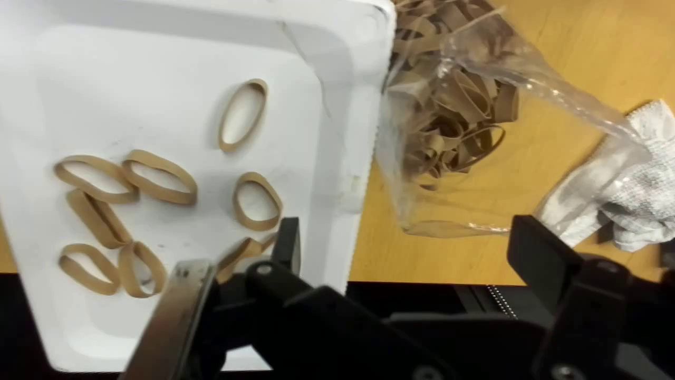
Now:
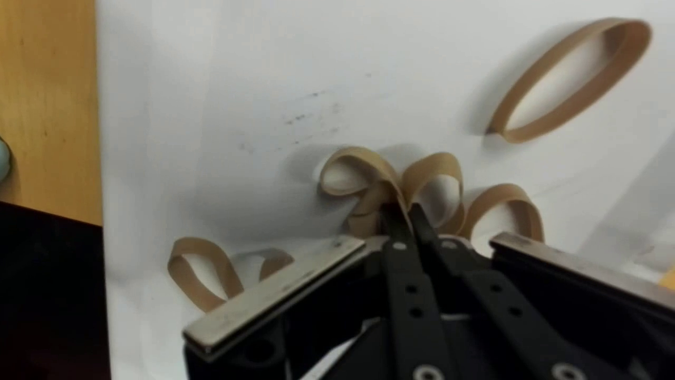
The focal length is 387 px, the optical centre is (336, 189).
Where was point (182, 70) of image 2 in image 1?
[32, 166]
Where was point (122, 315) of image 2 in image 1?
[44, 325]
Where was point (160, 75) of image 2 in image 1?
[20, 171]
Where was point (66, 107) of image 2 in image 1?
out of view
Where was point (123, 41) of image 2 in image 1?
out of view
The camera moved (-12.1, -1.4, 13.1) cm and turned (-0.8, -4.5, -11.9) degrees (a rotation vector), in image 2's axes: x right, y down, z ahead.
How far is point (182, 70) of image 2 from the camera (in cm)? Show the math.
Same point in image 1: (32, 166)
Lens distortion: small
Corrected for the turn = (32, 166) rotated by (0.8, 4.5, 11.9) degrees = (89, 106)
Parallax in x = 89 − 182 = -93 px
Pixels from centre = 89 − 336 = -247 px
Depth = (focal length × move right − pixels from centre × move ahead) ÷ parallax = (387 × (-12.1) − (-247) × 13.1) ÷ (-93) = (-4682.7 − (-3235.7)) ÷ (-93) = -1447 ÷ (-93) = 15.6 cm
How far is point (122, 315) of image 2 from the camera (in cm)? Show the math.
Same point in image 1: (44, 325)
Lens distortion: small
Corrected for the turn = (44, 325) rotated by (0.8, 4.5, 11.9) degrees = (70, 255)
Parallax in y = 255 − 315 = -60 px
Pixels from centre = 255 − 189 = 66 px
Depth = (focal length × move down − pixels from centre × move ahead) ÷ parallax = (387 × (-1.4) − 66 × 13.1) ÷ (-60) = (-541.8 − 864.6) ÷ (-60) = -1406.4 ÷ (-60) = 23.4 cm
